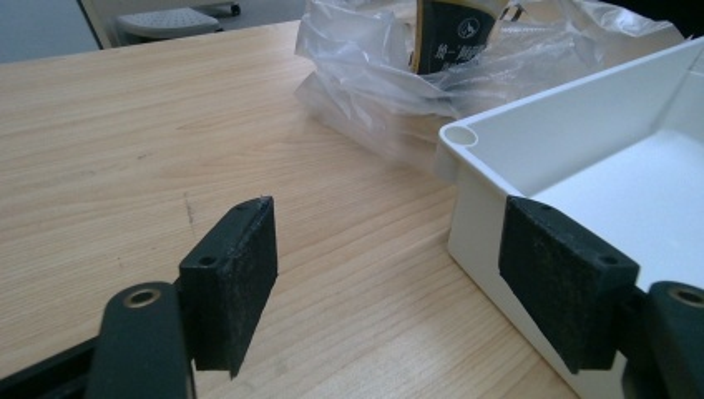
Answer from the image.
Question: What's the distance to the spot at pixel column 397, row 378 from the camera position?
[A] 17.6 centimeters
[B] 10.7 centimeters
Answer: [A] 17.6 centimeters

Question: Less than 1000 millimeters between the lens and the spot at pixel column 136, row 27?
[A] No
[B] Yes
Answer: [A] No

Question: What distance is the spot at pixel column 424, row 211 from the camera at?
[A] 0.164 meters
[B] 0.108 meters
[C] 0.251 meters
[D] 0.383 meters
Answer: [C] 0.251 meters

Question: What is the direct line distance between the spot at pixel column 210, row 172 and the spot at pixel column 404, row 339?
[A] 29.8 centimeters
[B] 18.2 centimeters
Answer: [B] 18.2 centimeters

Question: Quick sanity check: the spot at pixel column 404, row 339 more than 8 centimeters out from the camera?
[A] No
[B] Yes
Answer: [B] Yes

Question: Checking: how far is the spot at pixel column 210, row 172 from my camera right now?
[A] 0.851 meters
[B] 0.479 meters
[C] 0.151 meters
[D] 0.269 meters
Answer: [D] 0.269 meters

